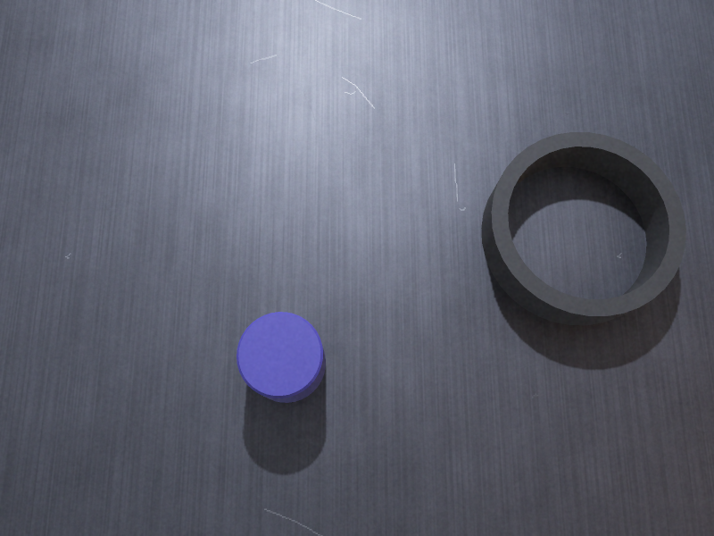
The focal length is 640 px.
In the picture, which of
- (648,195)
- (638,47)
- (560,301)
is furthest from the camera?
(638,47)

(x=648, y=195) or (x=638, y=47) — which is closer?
(x=648, y=195)

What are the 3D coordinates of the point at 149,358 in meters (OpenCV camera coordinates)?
(-0.099, 0.043, 0.305)

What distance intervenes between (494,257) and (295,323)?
0.10 meters

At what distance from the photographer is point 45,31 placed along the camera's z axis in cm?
35.1

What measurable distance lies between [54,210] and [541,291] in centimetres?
24.3

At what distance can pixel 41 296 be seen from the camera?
1.026 ft

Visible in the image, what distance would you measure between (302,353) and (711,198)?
22.6cm

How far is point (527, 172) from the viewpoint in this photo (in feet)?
1.06

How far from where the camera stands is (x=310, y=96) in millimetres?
343

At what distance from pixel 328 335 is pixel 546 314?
105 millimetres

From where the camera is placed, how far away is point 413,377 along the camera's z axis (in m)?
0.30

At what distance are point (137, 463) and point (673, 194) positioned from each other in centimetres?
28.1

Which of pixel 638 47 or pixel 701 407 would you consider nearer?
pixel 701 407

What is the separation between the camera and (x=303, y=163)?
13.09 inches

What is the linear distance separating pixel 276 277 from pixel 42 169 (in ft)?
0.44

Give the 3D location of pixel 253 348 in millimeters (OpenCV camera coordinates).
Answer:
(-44, 34, 273)

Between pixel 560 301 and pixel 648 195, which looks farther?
pixel 648 195

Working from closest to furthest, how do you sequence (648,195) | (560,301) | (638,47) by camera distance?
(560,301) < (648,195) < (638,47)

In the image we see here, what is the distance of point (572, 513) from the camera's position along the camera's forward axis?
290mm

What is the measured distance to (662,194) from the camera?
0.999ft

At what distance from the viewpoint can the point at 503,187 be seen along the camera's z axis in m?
0.30

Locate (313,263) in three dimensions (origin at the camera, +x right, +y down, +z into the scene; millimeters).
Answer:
(-22, -2, 319)
